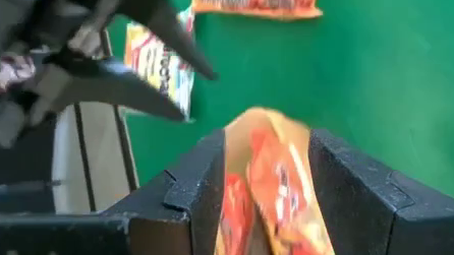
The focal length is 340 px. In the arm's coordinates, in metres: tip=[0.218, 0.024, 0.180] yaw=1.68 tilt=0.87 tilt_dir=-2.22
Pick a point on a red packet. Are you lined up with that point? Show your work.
Red packet: at (270, 199)
Where the gripper would land if it went straight down: (422, 155)
Gap right in the picture ≈ -0.073 m
Gap up in the picture ≈ -0.029 m
Picture right, in the arm's axes = (cos(yaw), sin(yaw)) = (cos(1.68), sin(1.68)) = (-0.109, 0.994)
Picture up, in the arm's axes = (-sin(yaw), cos(yaw)) = (-0.994, -0.109)
Move = gap right × picture right + gap up × picture up = -0.073 × (-0.109, 0.994) + (-0.029) × (-0.994, -0.109) = (0.037, -0.069) m
Goal = tip + move = (0.218, 0.024) + (0.037, -0.069) = (0.255, -0.045) m
Length of the move = √(0.037² + (-0.069)²) = 0.078 m
Lined up (within 0.02 m)? 0.078 ≥ 0.02, so no
